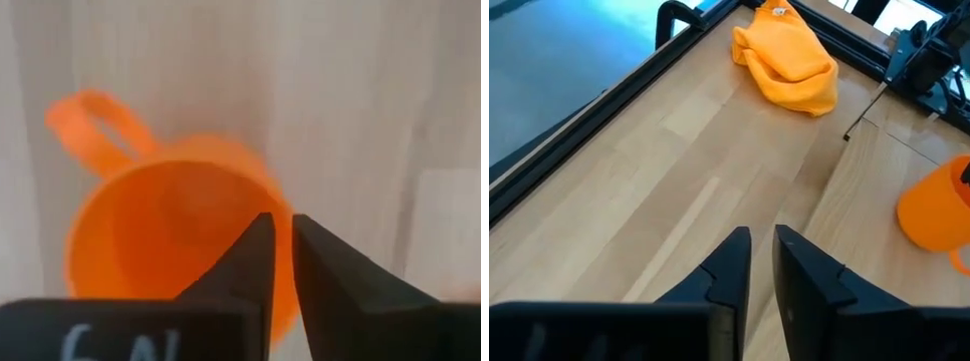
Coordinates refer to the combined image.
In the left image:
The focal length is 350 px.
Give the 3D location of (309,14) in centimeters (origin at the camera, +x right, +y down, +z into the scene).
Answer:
(3.5, -8.3, 17.4)

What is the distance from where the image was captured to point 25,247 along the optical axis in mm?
243

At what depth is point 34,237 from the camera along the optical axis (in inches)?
9.49

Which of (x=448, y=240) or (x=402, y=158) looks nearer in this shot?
(x=402, y=158)

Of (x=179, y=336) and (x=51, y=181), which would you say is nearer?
(x=179, y=336)

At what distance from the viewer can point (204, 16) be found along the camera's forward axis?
174mm

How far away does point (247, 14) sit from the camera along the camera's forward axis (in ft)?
0.571

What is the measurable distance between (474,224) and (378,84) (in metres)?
0.149

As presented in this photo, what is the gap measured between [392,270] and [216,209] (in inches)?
4.43

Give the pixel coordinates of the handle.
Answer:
[99,113]

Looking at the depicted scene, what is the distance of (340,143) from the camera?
18.9cm

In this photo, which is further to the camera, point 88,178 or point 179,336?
point 88,178

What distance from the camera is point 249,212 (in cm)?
18.8

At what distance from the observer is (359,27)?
0.577ft

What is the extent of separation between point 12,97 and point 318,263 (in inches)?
8.74

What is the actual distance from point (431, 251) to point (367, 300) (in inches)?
9.12

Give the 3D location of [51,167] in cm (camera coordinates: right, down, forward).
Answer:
(-12.1, -0.9, 22.8)

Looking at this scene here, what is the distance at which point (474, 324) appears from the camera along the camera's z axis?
0.036 metres
